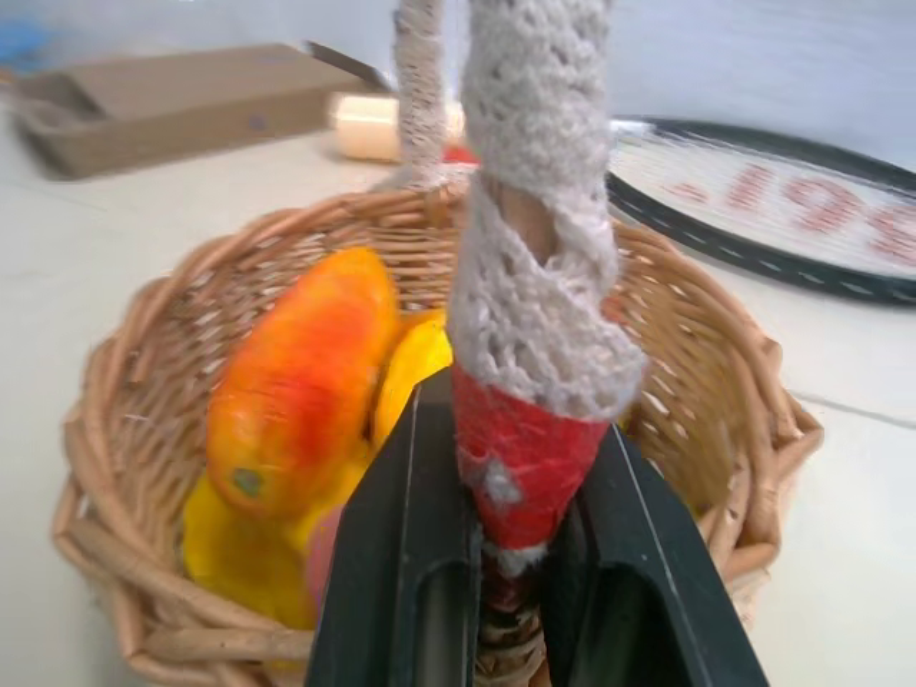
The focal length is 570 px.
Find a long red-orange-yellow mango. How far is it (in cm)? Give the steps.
Position in the image: (291, 400)
Endpoints: (239, 349), (367, 408)
Apparent size = √((367 − 239)² + (408 − 349)²) = 141 px
Physical size ≈ 4.3 cm
Distance = focal length × physical size ÷ apparent size = 570 × 4.3 ÷ 141 = 17.4 cm
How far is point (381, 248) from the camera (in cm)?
24.1
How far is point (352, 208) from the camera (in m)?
0.229
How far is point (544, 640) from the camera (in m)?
0.065
